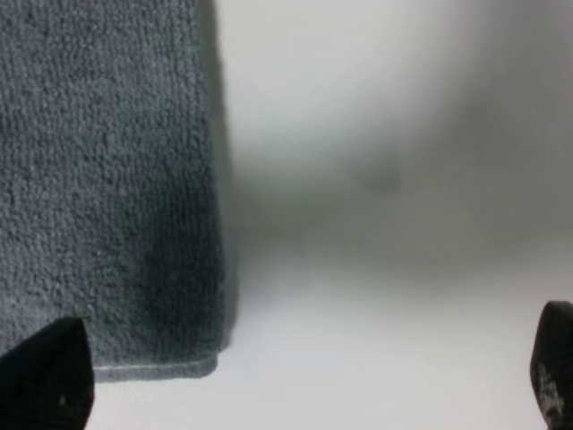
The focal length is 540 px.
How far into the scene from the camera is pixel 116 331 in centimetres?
15.6

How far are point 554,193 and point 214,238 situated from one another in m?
0.107

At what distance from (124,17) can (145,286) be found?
7.2cm

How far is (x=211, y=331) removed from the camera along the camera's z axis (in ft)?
0.531

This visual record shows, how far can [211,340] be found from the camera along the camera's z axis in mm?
163

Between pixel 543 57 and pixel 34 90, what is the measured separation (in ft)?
0.467

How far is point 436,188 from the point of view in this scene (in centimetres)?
16.6

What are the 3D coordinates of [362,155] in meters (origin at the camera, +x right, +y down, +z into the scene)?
(0.023, -0.017, 0.161)

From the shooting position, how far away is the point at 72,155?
0.474 ft

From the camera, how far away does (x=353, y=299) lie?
171 mm

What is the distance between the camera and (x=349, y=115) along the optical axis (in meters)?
0.158

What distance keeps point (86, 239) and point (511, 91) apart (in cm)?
12.9

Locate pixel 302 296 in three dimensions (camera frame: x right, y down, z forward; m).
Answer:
(0.005, 0.026, 0.169)

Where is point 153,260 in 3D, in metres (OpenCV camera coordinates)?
(-0.037, 0.014, 0.153)

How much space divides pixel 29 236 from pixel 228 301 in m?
0.058

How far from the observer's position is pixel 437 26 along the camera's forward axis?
0.155m

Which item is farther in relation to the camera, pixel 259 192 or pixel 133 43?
pixel 259 192

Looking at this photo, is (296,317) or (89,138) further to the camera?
(296,317)

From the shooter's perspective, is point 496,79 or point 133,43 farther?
point 496,79

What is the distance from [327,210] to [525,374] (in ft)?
0.298

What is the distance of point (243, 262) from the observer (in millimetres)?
164
